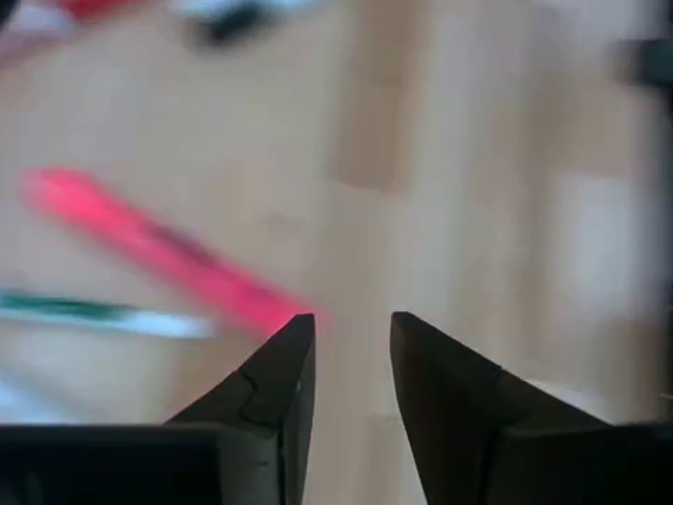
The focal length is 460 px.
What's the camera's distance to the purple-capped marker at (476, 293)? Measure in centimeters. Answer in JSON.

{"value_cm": null}

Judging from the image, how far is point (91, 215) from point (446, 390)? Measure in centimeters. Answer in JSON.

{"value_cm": 15.2}

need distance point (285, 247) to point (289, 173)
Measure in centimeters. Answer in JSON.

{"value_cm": 3.5}

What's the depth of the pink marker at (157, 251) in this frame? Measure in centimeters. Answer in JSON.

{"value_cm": 17.2}

